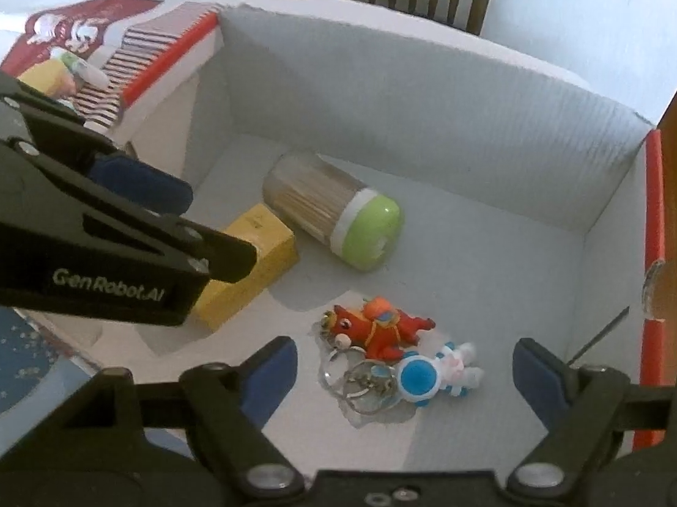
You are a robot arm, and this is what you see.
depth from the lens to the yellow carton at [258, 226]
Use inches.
9.7 inches
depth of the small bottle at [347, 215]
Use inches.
9.5 inches
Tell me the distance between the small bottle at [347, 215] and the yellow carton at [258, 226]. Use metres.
0.052 metres
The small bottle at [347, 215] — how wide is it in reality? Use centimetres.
4.0 centimetres
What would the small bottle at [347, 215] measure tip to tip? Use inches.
3.4 inches
